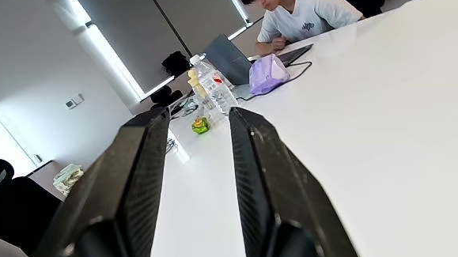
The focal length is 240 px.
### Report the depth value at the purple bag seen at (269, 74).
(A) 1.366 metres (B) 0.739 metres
B

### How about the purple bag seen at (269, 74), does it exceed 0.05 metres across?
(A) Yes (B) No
A

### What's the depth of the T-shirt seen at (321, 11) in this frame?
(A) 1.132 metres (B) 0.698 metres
A

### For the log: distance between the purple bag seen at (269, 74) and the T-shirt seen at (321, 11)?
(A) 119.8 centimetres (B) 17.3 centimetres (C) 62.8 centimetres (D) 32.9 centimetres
C

